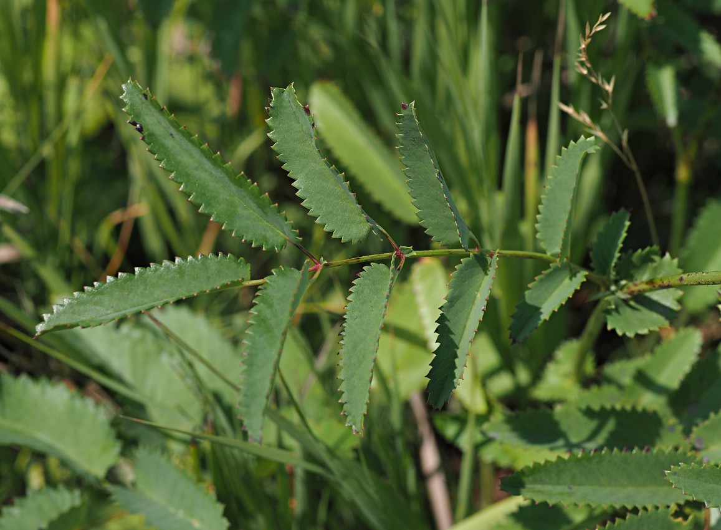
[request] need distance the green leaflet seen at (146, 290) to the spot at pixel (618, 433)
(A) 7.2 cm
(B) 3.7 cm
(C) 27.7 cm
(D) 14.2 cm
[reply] D
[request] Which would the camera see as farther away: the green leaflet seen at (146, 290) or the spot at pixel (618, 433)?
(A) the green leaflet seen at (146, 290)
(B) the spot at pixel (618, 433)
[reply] B
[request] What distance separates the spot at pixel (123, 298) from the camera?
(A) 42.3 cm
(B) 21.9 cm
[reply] B
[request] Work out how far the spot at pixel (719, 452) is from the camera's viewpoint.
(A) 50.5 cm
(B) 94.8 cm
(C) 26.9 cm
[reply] C
